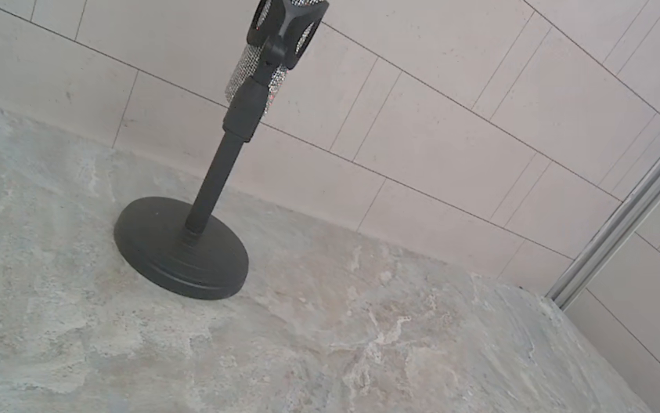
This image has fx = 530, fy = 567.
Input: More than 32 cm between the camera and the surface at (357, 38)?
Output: yes
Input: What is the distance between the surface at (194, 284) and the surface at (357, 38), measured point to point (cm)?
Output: Roughly 30.7 cm.
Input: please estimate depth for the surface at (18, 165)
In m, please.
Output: Approximately 0.403 m.
